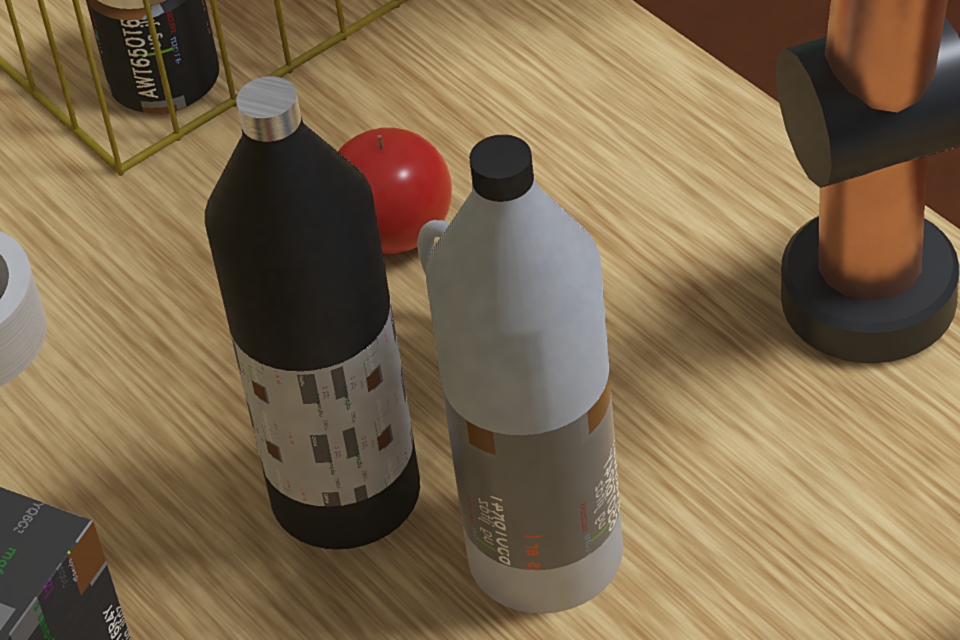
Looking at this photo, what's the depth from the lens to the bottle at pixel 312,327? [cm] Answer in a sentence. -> I'd estimate 136 centimetres.
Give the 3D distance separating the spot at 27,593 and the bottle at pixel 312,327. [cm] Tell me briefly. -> Roughly 20 centimetres in a straight line.
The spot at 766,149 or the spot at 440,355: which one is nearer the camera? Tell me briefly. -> The spot at 440,355, it seems.
